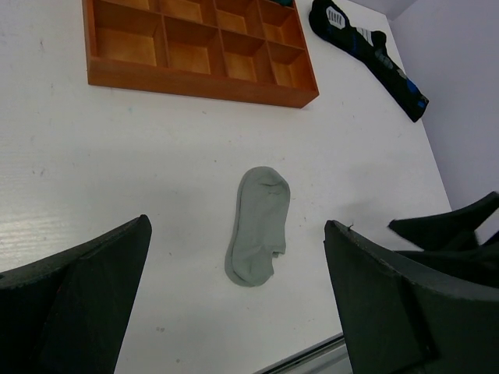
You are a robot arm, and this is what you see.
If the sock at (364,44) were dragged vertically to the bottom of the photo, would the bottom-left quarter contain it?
no

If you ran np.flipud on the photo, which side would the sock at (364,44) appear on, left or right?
right

